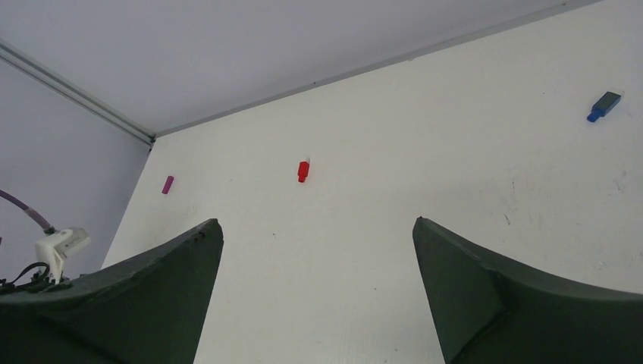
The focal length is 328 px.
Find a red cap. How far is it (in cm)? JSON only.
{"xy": [303, 170], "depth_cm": 52.2}
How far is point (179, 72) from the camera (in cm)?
67.8
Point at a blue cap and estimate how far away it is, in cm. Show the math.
Position in the image: (604, 105)
Opposite edges: (589, 121), (615, 93)
Size in pixels = sqrt((615 - 589)^2 + (121 - 93)^2) = 38 px
Real size: about 3.9 cm
Distance = focal length * real size / size in pixels = 328 * 3.9 / 38 = 33.7 cm
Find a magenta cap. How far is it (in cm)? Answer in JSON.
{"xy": [167, 184], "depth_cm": 72.5}
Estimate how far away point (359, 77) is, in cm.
57.0
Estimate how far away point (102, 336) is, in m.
0.07
